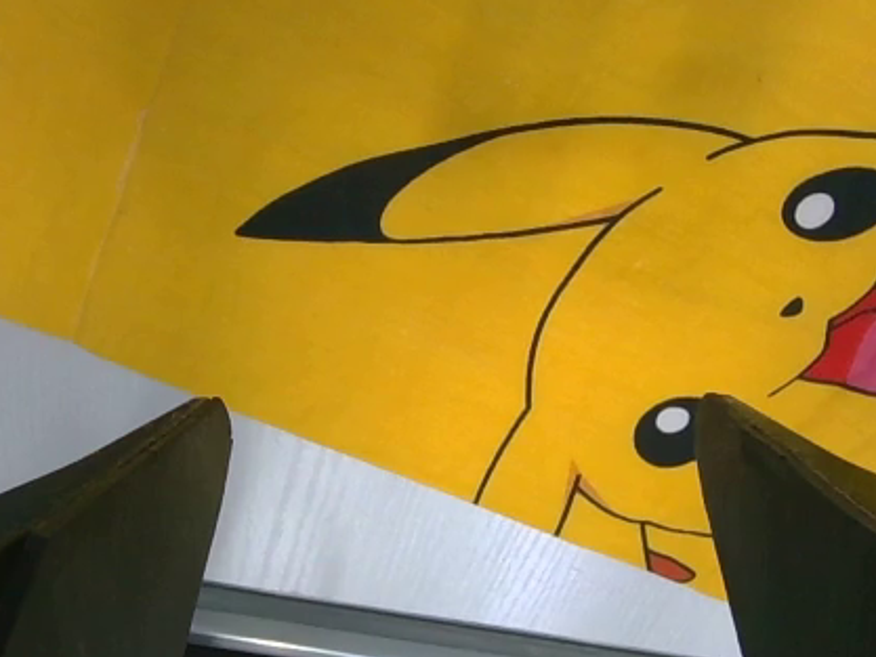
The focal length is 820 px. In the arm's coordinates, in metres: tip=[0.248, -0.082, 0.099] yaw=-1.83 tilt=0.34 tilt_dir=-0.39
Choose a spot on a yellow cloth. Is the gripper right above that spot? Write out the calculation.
Yellow cloth: pixel (248, 1)
Where the gripper would land: (447, 226)
Offset right in the image ≈ -0.045 m
Offset up in the image ≈ 0.060 m
Image right, in the arm's axes = (cos(yaw), sin(yaw)) = (cos(-1.83), sin(-1.83)) = (-0.256, -0.967)
Image up, in the arm's axes = (-sin(yaw), cos(yaw)) = (0.967, -0.256)
Move = offset right * image right + offset up * image up = -0.045 * (-0.256, -0.967) + 0.060 * (0.967, -0.256) = (0.070, 0.028) m
Goal = tip + move = (0.248, -0.082) + (0.070, 0.028) = (0.318, -0.054) m
Distance to move = sqrt(0.070^2 + 0.028^2) = 0.075 m
Lined up (within 0.02 m)? 0.075 >= 0.02, so no
